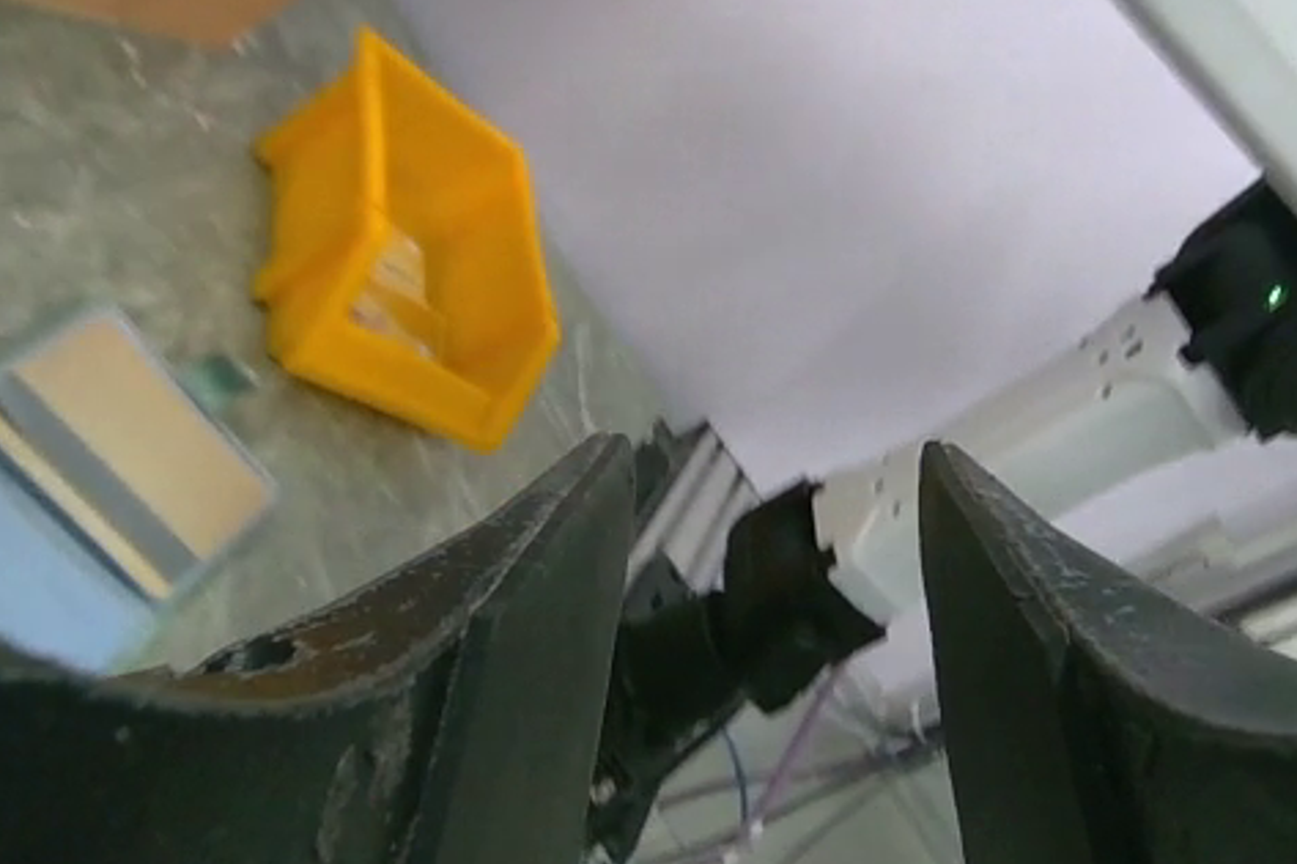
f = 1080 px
<question>will need to grip the open-topped yellow plastic bin, how wide is it
A. 26.5 centimetres
B. 7.9 centimetres
C. 17.7 centimetres
D. 11.9 centimetres</question>
<answer>C</answer>
<question>What's the camera depth reading for the open-topped yellow plastic bin?
A. 29.2 centimetres
B. 55.3 centimetres
C. 15.4 centimetres</question>
<answer>B</answer>
